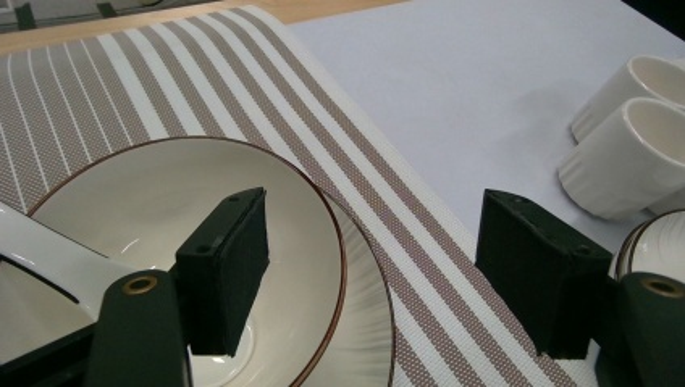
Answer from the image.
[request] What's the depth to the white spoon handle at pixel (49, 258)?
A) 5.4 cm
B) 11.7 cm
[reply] B
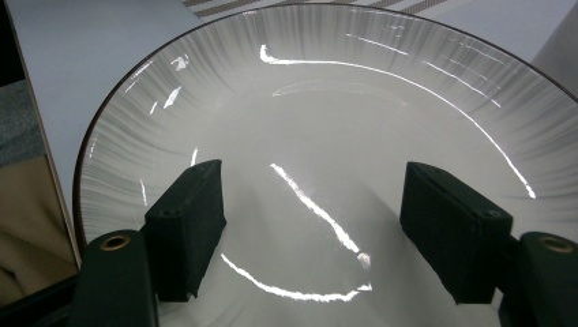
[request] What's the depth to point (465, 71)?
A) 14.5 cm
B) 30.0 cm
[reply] A
